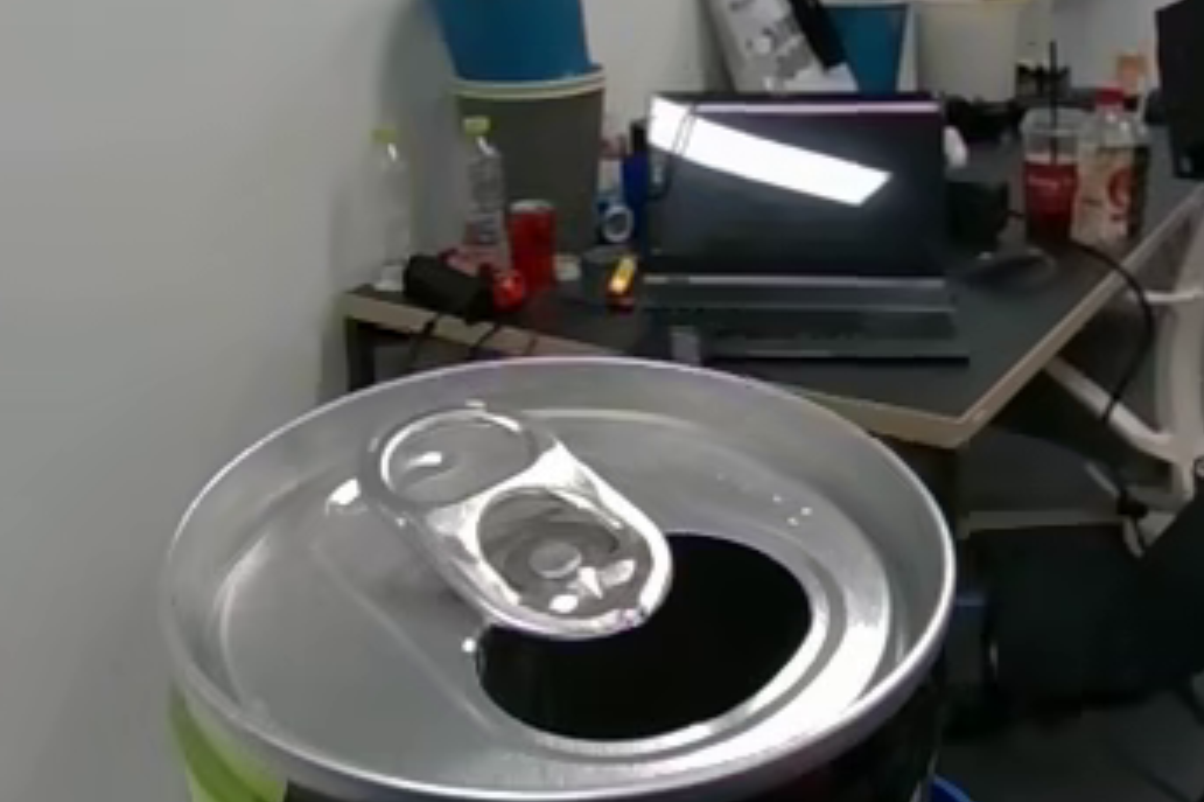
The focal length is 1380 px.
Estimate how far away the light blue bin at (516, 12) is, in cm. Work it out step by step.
Real span ~ 18.0 cm
Edges: (442, 28), (583, 4)
Span in pixels = sqrt((583 - 442)**2 + (28 - 4)**2) = 143 px
Depth = focal length * real span / span in pixels = 1380 * 18.0 / 143 = 173.7 cm
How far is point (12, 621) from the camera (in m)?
1.41
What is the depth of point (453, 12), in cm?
170.5
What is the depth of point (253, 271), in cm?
160.2
